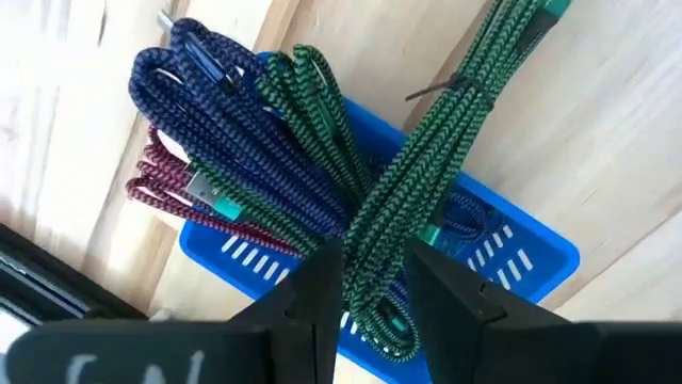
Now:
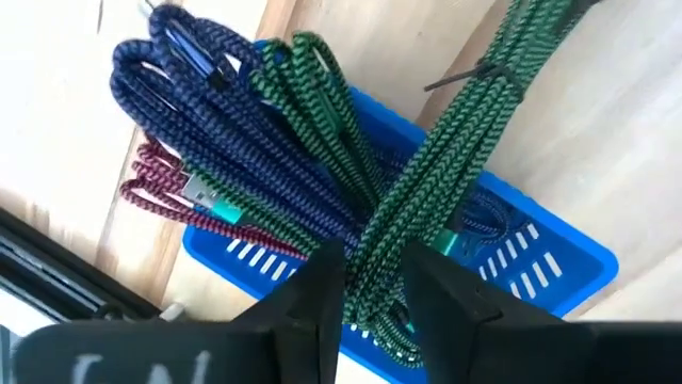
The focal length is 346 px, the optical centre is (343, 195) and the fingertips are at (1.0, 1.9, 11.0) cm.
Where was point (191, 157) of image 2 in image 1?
[198, 155]
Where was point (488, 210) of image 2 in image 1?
[466, 211]
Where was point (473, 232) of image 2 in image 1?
[453, 232]
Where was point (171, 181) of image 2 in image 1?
[175, 179]
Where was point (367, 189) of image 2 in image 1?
[356, 188]
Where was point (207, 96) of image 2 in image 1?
[217, 99]
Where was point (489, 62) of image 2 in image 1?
[461, 75]
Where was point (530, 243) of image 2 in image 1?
[505, 242]
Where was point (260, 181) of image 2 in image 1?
[261, 179]
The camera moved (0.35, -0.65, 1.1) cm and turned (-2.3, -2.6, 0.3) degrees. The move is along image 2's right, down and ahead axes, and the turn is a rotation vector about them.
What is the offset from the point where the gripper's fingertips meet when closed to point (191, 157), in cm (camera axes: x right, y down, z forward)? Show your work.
Same point in image 1: (198, 155)
Lens distortion: small
Corrected for the turn = (198, 155) rotated by (2.3, 2.6, -0.3) degrees = (215, 142)
Disparity in x = 215 - 191 = 24 px
Pixels from centre = 215 - 343 = -128 px
Depth = (focal length * move right - pixels from centre * move ahead) / disparity = (346 * 0.35 - (-128) * 1.1) / 24 = (121.1 - (-140.8)) / 24 = 261.9 / 24 = 10.9 cm
Right of the camera = (x - centre x) * depth / focal length = (191 - 343) * 10.9 / 346 = -4.8 cm
Down from the camera = (y - centre y) * depth / focal length = (157 - 195) * 10.9 / 346 = -1.2 cm
From the fingertips = (right, down, depth) - fingertips = (-4.8, -1.2, 10.9) - (1.0, 1.9, 11.0) = (-5.8, -3.1, -0.1) cm
Between the fingers? no
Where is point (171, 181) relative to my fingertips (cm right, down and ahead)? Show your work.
Same point in image 1: (175, 179)
Lens distortion: small
Corrected for the turn = (175, 179) rotated by (2.3, 2.6, -0.3) degrees = (193, 166)
Disparity in x = 193 - 171 = 22 px
Pixels from centre = 193 - 343 = -150 px
Depth = (focal length * move right - pixels from centre * move ahead) / disparity = (346 * 0.35 - (-150) * 1.1) / 22 = (121.1 - (-165)) / 22 = 286.1 / 22 = 13.0 cm
Right of the camera = (x - centre x) * depth / focal length = (171 - 343) * 13.0 / 346 = -6.5 cm
Down from the camera = (y - centre y) * depth / focal length = (181 - 195) * 13.0 / 346 = -0.5 cm
From the fingertips = (right, down, depth) - fingertips = (-6.5, -0.5, 13.0) - (1.0, 1.9, 11.0) = (-7.5, -2.4, 2.0) cm
Between the fingers? no
